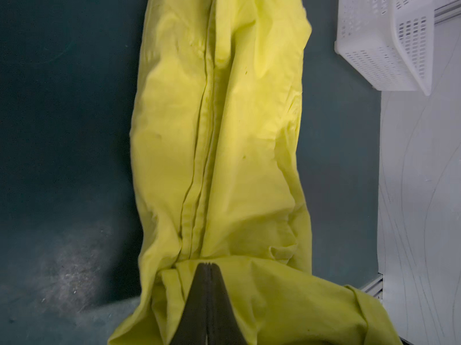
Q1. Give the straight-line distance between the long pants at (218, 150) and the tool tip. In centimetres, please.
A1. 11.1

